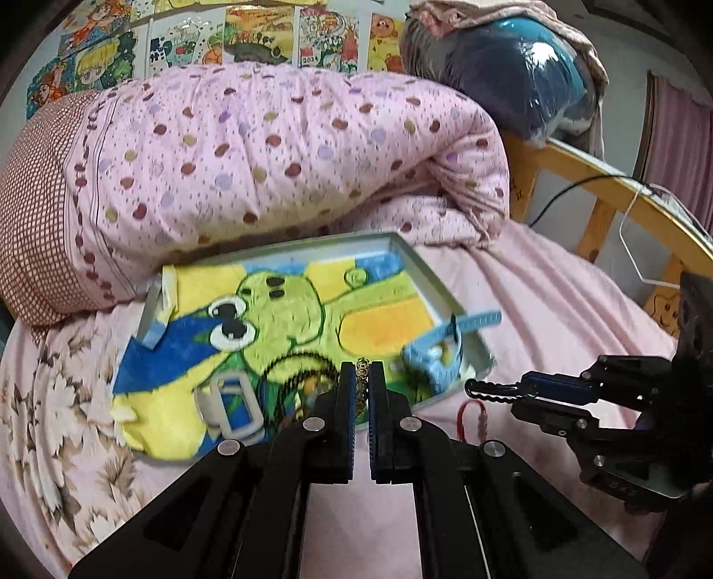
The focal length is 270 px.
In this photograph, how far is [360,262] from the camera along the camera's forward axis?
0.383 m

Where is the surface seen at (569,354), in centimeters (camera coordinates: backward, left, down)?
(-26.2, -26.3, 6.7)

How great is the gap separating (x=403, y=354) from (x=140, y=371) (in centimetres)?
26.1

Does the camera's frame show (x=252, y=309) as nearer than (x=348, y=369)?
No

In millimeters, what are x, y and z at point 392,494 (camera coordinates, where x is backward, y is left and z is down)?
(-174, -27, 152)

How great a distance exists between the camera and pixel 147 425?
174mm

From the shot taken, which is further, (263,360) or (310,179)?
(310,179)

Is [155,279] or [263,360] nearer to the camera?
[263,360]

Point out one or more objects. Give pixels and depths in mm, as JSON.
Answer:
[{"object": "yellow-green-blue cartoon frog towel", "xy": [276, 321], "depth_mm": 299}, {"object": "shallow white tray", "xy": [424, 271], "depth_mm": 343}, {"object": "rolled pink polka-dot quilt", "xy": [268, 147], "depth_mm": 267}]

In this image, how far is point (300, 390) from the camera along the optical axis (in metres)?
0.239

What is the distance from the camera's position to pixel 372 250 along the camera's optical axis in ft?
1.296

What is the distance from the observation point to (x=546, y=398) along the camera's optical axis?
0.477 feet

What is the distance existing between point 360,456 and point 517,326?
9.55 inches

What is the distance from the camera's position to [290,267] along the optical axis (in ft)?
1.188

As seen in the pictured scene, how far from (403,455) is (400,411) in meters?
0.020

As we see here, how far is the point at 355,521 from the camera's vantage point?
156 mm

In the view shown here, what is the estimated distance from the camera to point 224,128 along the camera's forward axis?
255mm

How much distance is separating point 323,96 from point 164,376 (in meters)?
0.391
